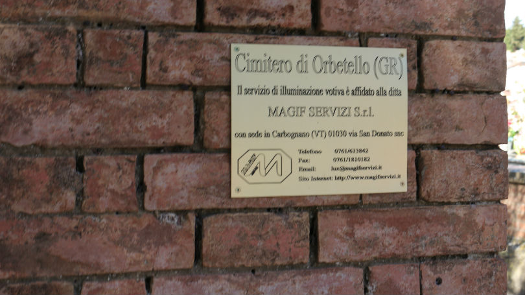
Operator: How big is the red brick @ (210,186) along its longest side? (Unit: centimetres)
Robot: 24.9 cm
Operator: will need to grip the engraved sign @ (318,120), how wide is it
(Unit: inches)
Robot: 8.1 in
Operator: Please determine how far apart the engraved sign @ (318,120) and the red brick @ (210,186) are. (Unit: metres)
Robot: 0.148 m
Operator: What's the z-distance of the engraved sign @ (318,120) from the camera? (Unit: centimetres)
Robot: 116.9 cm
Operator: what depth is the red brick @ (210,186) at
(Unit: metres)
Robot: 1.154 m
